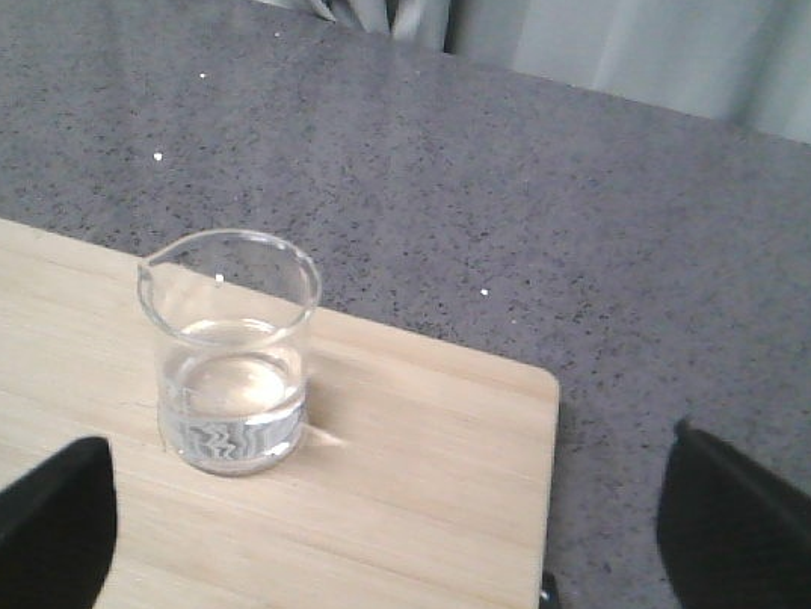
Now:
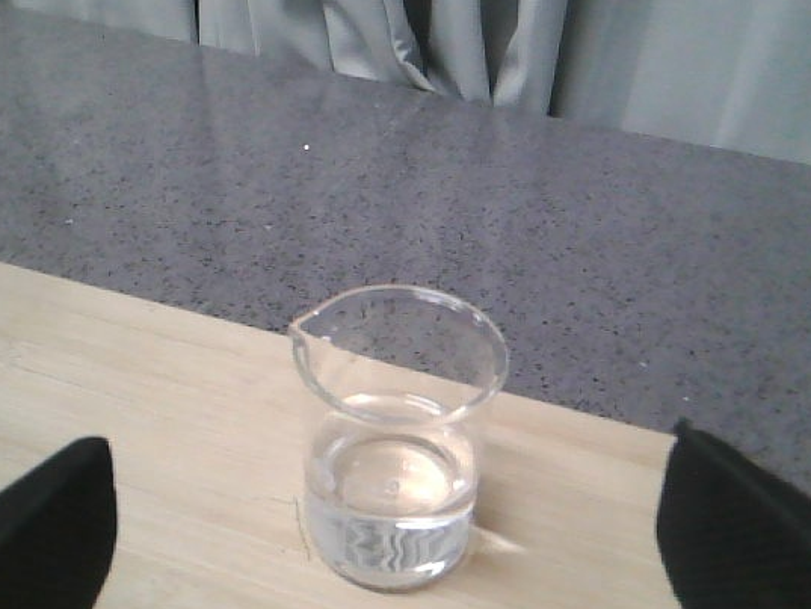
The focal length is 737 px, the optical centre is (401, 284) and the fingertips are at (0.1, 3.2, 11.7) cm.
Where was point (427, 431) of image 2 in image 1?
[266, 348]
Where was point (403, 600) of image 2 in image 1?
[240, 482]
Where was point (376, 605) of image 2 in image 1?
[218, 486]
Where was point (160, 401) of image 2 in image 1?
[41, 320]
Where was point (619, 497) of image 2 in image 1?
[432, 402]
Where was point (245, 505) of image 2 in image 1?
[113, 409]
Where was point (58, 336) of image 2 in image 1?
out of view
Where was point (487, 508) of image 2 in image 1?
[320, 411]
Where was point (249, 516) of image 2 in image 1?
[116, 417]
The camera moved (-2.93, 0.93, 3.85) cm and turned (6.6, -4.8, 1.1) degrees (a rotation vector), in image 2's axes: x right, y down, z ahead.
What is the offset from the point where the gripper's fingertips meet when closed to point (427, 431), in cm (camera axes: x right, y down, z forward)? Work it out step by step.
Match in image 1: (266, 348)
Lens distortion: small
With the camera's turn undone = (266, 348) rotated by (-6.6, 4.8, -1.1) degrees = (329, 436)
Disparity in x = 329 - 427 = -98 px
Pixels from centre = 329 - 401 = -72 px
Depth = (focal length × move right - pixels from centre × move ahead) / disparity = (737 × (-2.93) - (-72) × 3.85) / (-98) = (-2159.41 - (-277.2)) / (-98) = -1882.21 / (-98) = 19.2 cm
Right of the camera = (x - centre x) × depth / focal length = (427 - 401) × 19.2 / 737 = 0.7 cm
Down from the camera = (y - centre y) × depth / focal length = (431 - 284) × 19.2 / 737 = 3.8 cm
From the fingertips = (right, down, depth) - fingertips = (0.7, 3.8, 19.2) - (0.1, 3.2, 11.7) = (0.6, 0.6, 7.5) cm
Is that point where the fingertips would close? no
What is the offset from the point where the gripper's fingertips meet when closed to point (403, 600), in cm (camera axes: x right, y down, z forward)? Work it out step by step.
Match in image 1: (240, 482)
Lens distortion: small
With the camera's turn undone = (240, 482) rotated by (-6.6, 4.8, -1.1) degrees = (304, 575)
Disparity in x = 304 - 403 = -99 px
Pixels from centre = 304 - 401 = -97 px
Depth = (focal length × move right - pixels from centre × move ahead) / disparity = (737 × (-2.93) - (-97) × 3.85) / (-99) = (-2159.41 - (-373.45)) / (-99) = -1785.96 / (-99) = 18.0 cm
Right of the camera = (x - centre x) × depth / focal length = (403 - 401) × 18.0 / 737 = 0.0 cm
Down from the camera = (y - centre y) × depth / focal length = (600 - 284) × 18.0 / 737 = 7.7 cm
From the fingertips = (right, down, depth) - fingertips = (0.0, 7.7, 18.0) - (0.1, 3.2, 11.7) = (-0.1, 4.5, 6.3) cm
Is that point where the fingertips would close? no
